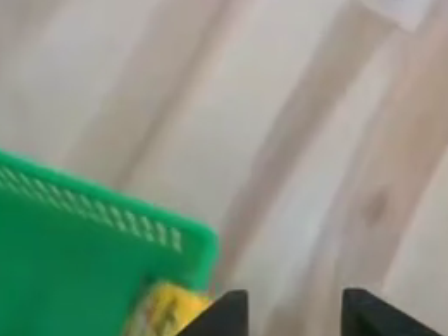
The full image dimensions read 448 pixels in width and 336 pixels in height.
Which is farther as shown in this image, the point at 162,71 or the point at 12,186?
the point at 162,71

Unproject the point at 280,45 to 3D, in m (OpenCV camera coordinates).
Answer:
(0.031, -0.065, 0.306)

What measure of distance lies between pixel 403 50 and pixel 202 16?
111 millimetres

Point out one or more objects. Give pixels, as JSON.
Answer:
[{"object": "yellow crayon box", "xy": [152, 326]}]

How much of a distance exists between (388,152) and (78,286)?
0.572 feet

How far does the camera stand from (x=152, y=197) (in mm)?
288

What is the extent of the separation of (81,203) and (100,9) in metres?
0.12

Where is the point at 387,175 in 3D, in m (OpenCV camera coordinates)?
(0.087, 0.004, 0.293)

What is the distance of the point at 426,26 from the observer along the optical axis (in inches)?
12.23

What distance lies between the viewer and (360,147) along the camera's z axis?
29.6 cm

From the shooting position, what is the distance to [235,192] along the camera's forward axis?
0.29 m

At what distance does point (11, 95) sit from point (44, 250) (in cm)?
8.3

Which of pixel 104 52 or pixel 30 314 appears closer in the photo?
pixel 30 314

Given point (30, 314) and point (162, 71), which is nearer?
point (30, 314)

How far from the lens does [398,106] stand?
30.1 centimetres

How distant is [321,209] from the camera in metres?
0.29

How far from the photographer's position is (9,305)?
10.76 inches

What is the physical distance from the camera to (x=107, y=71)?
30.1cm
